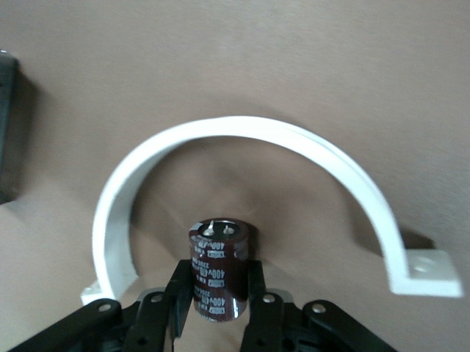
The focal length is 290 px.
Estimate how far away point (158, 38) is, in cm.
14.1
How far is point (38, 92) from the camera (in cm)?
16.7
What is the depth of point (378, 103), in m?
0.124
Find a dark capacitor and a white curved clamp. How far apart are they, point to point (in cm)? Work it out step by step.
Dark capacitor: at (218, 266), depth ≈ 13.4 cm
White curved clamp: at (250, 135), depth ≈ 12.1 cm
Gap in the image plane ≈ 6.2 cm
Depth gap = 13.4 − 12.1 = 1.3 cm
Distance = √(gap in the image plane² + depth gap²) = √(6.2² + 1.3²) = 6.3 cm
